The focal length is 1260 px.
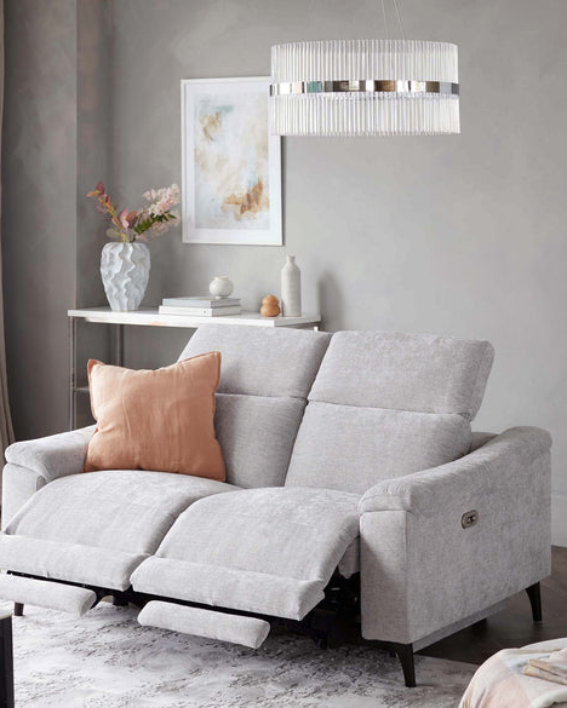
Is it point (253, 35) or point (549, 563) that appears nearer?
point (549, 563)

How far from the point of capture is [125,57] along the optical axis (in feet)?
21.1

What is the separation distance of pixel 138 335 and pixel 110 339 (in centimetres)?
15

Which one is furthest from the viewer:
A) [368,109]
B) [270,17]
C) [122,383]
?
[270,17]

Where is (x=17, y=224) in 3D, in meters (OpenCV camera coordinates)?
(-1.38, -0.67, 6.51)

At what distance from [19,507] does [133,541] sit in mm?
642

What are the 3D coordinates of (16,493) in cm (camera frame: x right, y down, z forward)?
(-96, 50, 448)

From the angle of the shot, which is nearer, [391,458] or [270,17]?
[391,458]

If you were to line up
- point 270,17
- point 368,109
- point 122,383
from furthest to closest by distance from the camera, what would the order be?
point 270,17 → point 122,383 → point 368,109

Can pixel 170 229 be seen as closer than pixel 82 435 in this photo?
No

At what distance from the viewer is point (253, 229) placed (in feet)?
20.1

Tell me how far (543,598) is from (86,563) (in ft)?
5.77

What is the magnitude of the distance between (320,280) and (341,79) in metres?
2.23

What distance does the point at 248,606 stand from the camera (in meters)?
3.69

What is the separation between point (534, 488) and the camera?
4279 millimetres

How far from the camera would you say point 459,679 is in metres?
3.77

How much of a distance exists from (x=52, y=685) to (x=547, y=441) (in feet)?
6.10

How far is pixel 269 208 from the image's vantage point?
19.9 feet

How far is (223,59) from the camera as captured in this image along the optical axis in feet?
20.2

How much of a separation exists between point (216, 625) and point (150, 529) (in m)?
0.47

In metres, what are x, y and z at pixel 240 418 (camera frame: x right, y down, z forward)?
(-0.16, 0.24, 4.61)

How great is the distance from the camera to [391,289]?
5.79 meters

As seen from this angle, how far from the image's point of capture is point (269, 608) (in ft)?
12.0
